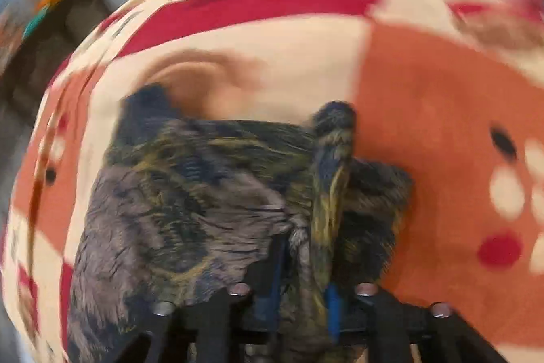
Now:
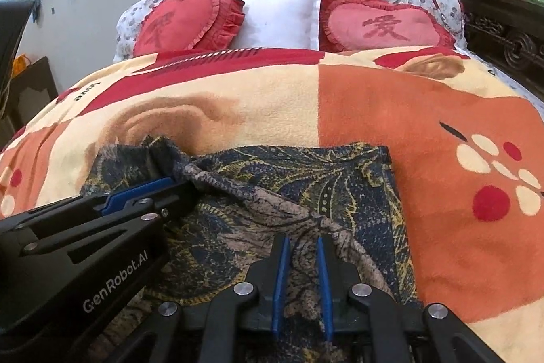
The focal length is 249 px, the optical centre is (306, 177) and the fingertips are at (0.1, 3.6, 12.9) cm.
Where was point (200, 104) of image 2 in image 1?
[225, 64]
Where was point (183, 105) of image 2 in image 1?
[208, 62]
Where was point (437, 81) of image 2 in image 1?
[508, 63]
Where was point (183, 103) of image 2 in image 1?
[210, 59]
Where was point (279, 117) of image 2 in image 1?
[304, 95]
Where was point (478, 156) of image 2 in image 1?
[515, 188]
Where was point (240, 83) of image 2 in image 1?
[272, 39]
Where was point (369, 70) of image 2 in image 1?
[428, 39]
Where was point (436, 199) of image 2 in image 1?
[446, 231]
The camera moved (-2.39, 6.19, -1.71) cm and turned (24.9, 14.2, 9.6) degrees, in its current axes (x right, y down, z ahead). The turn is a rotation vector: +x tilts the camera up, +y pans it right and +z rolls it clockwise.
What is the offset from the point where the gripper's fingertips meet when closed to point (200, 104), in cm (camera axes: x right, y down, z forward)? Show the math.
Match in image 1: (225, 64)
Lens distortion: significant, but it mostly cancels in the depth
Corrected for the turn = (225, 64) rotated by (-24.9, -14.2, -9.6) degrees = (150, 194)
Shift in y = 194 - 104 = 90 px
Pixels from centre = 194 - 177 = 17 px
Depth = (focal length · move down - pixels from centre · move ahead) / shift = (249 · 6.19 - 17 · (-1.71)) / 90 = (1541.31 - (-29.07)) / 90 = 1570.38 / 90 = 17.4 cm
Right of the camera ≈ -8.1 cm
Down from the camera ≈ -5.6 cm
From the fingertips = (right, down, depth) - fingertips = (-8.1, -5.6, 17.4) - (0.1, 3.6, 12.9) = (-8.2, -9.2, 4.5) cm
Between the fingers? no
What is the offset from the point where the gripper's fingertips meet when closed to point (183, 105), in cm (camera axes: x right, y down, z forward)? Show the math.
Match in image 1: (208, 62)
Lens distortion: significant, but it mostly cancels in the depth
Corrected for the turn = (208, 62) rotated by (-24.9, -14.2, -9.6) degrees = (129, 194)
Shift in y = 194 - 105 = 89 px
Pixels from centre = 194 - 177 = 17 px
Depth = (focal length · move down - pixels from centre · move ahead) / shift = (249 · 6.19 - 17 · (-1.71)) / 89 = (1541.31 - (-29.07)) / 89 = 1570.38 / 89 = 17.6 cm
Right of the camera ≈ -9.9 cm
Down from the camera ≈ -5.8 cm
From the fingertips = (right, down, depth) - fingertips = (-9.9, -5.8, 17.6) - (0.1, 3.6, 12.9) = (-10.0, -9.4, 4.7) cm
Between the fingers? no
